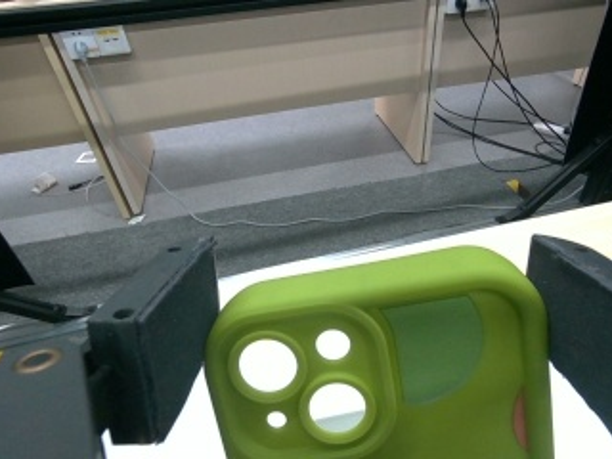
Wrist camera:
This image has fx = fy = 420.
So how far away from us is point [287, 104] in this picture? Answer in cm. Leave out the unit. 160
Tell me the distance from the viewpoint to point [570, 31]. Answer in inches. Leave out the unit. 59
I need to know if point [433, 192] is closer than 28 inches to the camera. No.
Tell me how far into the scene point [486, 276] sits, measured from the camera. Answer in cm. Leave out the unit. 8
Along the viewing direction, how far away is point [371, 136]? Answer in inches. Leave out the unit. 79
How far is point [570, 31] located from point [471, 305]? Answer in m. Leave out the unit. 1.87
